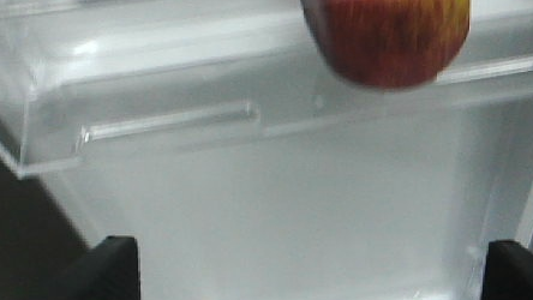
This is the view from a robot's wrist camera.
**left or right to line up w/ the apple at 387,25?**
Right for the apple at 387,25.

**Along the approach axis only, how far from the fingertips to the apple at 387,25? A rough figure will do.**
I'd say 0.13 m.

